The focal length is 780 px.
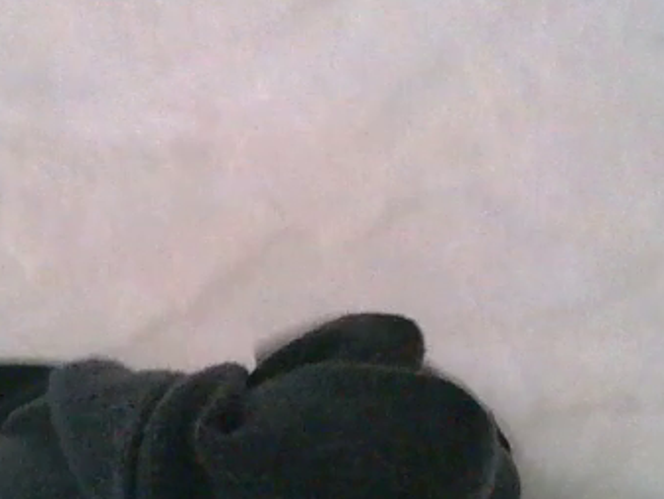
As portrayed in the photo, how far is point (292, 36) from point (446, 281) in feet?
0.528

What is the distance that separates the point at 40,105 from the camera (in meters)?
0.467

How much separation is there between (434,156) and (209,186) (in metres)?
0.117

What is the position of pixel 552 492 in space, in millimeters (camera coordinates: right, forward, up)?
(86, 306, -95)

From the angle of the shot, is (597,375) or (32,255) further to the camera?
(32,255)

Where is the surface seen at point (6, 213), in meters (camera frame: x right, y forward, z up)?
(-0.195, 0.449, 0.022)

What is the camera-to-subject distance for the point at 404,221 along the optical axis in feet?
1.192

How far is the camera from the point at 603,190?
13.33 inches

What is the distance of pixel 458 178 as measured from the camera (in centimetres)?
36.2

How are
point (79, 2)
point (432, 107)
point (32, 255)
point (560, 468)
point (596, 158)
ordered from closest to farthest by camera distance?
1. point (560, 468)
2. point (596, 158)
3. point (432, 107)
4. point (32, 255)
5. point (79, 2)

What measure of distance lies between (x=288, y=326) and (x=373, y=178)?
81 millimetres

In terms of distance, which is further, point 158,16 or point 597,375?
point 158,16

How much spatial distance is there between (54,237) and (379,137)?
19.3 centimetres

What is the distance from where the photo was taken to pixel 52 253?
0.427m

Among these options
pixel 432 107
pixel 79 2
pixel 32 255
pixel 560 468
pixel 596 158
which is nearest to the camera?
pixel 560 468

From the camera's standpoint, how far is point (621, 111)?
0.347 metres

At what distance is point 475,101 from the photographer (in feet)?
1.217

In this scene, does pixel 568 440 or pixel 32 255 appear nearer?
pixel 568 440

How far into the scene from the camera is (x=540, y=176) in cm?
34.9

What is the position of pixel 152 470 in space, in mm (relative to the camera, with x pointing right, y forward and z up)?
(-18, 76, -22)

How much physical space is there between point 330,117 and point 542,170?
0.351ft

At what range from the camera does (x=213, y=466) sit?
0.077 metres

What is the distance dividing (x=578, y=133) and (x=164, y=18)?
0.243m
